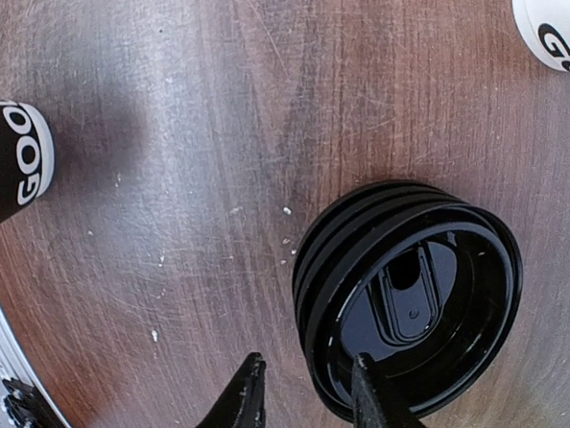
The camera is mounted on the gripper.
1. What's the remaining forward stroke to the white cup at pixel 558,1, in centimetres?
4.4 cm
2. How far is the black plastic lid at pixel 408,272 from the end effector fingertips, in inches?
1.9 in
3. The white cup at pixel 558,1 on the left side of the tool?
No
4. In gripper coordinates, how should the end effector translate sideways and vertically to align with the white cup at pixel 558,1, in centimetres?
Right by 9.7 cm, up by 12.2 cm
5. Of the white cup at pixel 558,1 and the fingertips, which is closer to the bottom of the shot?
The fingertips
